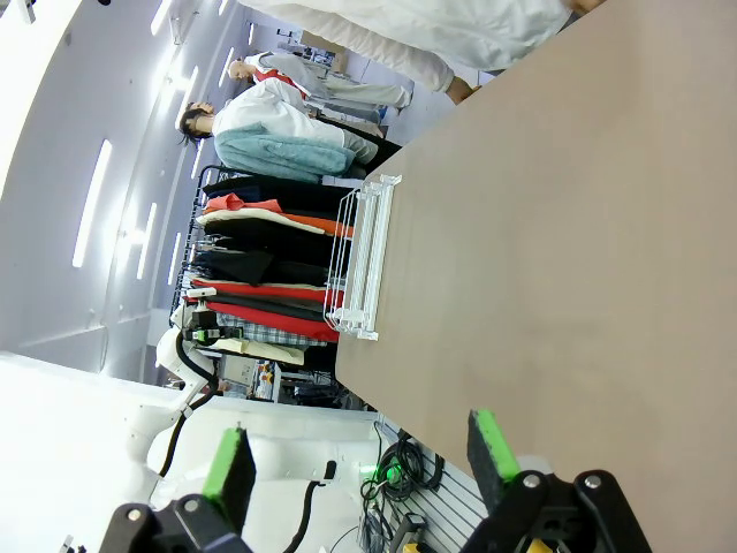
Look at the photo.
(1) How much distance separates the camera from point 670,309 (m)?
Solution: 0.247 m
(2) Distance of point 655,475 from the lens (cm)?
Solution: 22.8 cm
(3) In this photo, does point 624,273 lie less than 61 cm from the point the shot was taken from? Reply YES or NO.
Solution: YES
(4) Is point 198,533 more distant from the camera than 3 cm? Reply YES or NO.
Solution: YES
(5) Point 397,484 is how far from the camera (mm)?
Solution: 747 mm
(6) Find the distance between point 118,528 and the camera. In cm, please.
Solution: 7.5 cm
